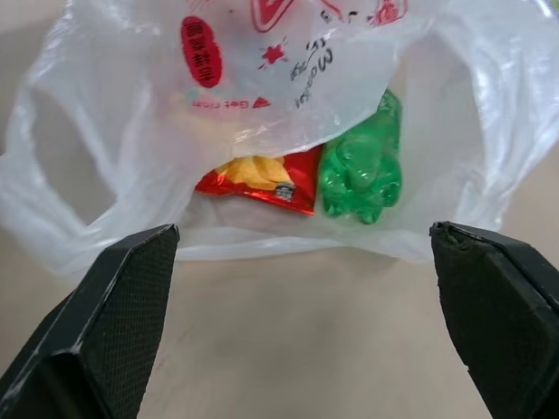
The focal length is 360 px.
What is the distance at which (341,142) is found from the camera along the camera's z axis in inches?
9.74

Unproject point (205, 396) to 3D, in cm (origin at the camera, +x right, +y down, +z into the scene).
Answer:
(-3.5, 8.8, 16.5)

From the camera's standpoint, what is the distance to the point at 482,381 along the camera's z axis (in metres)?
0.075

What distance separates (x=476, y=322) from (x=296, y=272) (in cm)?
15.0

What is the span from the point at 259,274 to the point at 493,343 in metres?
0.158

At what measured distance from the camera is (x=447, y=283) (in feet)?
0.300

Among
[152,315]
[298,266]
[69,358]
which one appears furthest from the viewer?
[298,266]

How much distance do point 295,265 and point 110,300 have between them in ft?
0.559

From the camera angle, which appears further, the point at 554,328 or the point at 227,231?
the point at 227,231

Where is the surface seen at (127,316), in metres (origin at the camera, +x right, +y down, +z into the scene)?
(-0.029, 0.021, 0.068)

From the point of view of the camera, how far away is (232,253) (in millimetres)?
225

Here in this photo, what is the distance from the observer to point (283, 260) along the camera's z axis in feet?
0.748

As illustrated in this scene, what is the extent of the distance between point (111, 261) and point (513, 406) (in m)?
0.082

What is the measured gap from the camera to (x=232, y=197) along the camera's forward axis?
25.1 centimetres

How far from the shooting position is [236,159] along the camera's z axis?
24.3 cm

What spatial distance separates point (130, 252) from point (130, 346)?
0.061ft

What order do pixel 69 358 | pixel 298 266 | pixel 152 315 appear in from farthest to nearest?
pixel 298 266
pixel 152 315
pixel 69 358

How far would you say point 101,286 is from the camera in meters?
0.064

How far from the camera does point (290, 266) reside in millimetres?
226

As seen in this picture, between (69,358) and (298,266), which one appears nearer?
(69,358)

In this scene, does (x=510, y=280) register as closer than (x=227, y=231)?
Yes

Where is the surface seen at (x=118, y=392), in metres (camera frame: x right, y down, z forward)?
(-0.029, 0.033, 0.063)
